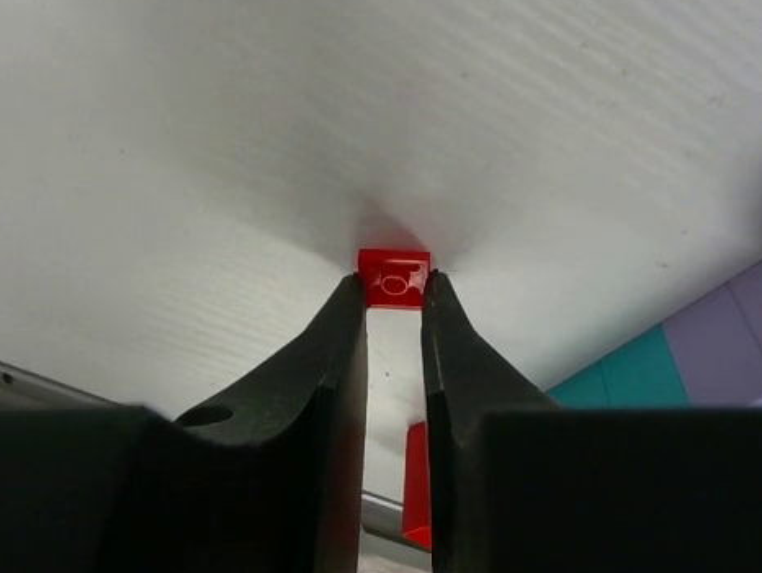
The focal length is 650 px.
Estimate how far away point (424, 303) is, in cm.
13.2
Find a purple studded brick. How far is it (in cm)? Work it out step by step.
Position in the image: (721, 364)
Edge pixels: (680, 374), (752, 336)
Size in pixels = sqrt((752 - 680)**2 + (374 - 336)**2) = 81 px
Physical size ~ 1.8 cm
Depth = focal length * physical size / size in pixels = 650 * 1.8 / 81 = 14.4 cm
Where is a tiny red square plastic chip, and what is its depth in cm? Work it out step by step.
Position in the image: (394, 277)
Edge pixels: (392, 306), (395, 250)
Size in pixels = sqrt((395 - 392)**2 + (306 - 250)**2) = 56 px
Physical size ~ 1.3 cm
Depth = focal length * physical size / size in pixels = 650 * 1.3 / 56 = 15.1 cm
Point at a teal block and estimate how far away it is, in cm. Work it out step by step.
Position in the image: (641, 378)
Edge pixels: (607, 390), (674, 364)
Size in pixels = sqrt((674 - 607)**2 + (390 - 364)**2) = 72 px
Physical size ~ 1.8 cm
Depth = focal length * physical size / size in pixels = 650 * 1.8 / 72 = 16.2 cm
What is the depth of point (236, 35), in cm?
12.1
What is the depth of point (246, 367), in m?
0.175
